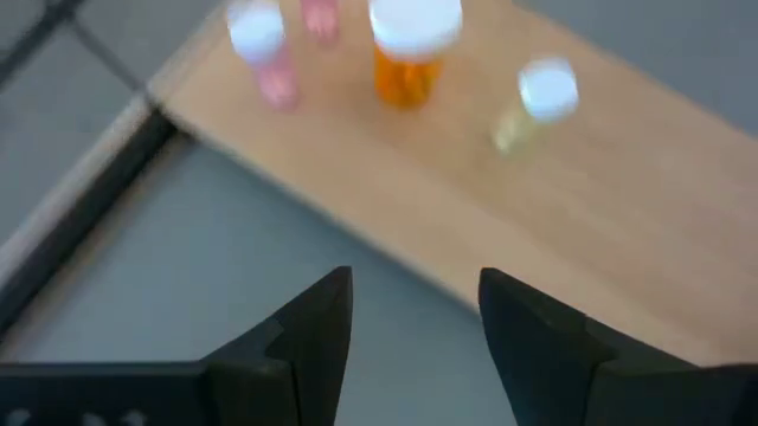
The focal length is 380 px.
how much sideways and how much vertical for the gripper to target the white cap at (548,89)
7 centimetres to the right, then 5 centimetres up

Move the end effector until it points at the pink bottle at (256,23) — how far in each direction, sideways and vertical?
7 centimetres to the left, then 8 centimetres up

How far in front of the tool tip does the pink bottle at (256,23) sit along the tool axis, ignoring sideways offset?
11 centimetres

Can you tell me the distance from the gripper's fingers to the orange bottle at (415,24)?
13 centimetres

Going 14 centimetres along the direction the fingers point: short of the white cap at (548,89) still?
no

